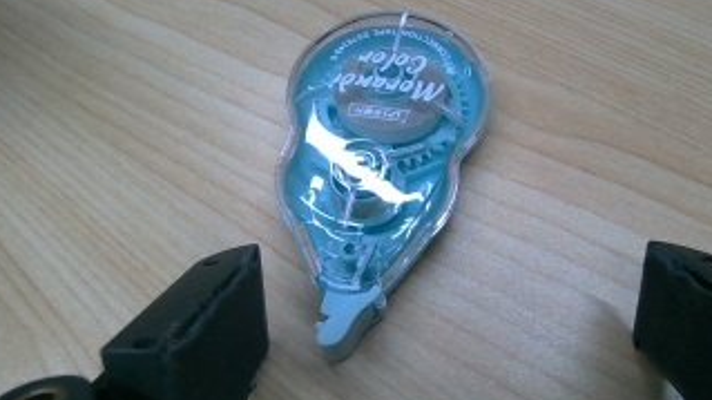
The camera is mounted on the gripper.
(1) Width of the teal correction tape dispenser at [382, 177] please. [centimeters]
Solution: 4.2
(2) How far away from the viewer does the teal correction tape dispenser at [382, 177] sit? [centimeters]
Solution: 11.0
